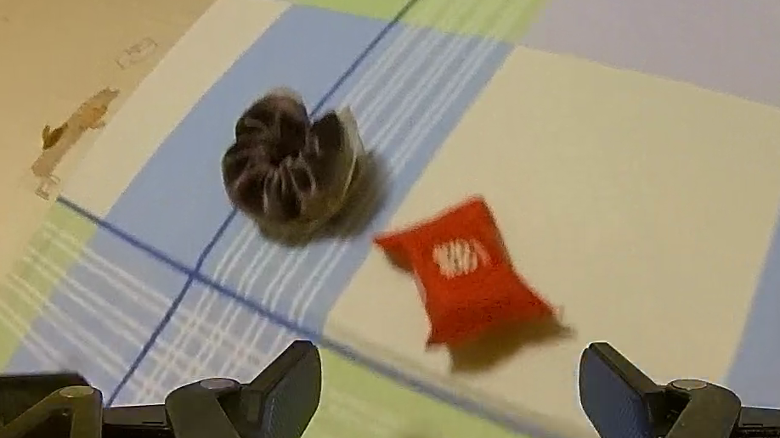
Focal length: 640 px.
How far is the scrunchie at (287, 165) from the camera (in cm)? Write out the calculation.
True size ≈ 5.1 cm
Opposite edges: (267, 227), (308, 114)
Size in the image = √((308 - 267)² + (227 - 114)²) = 120 px
Distance from the camera = focal length × true size / size in the image = 640 × 5.1 / 120 = 27.2 cm
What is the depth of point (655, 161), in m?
0.255
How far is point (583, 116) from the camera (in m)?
0.276
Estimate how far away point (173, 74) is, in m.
0.353
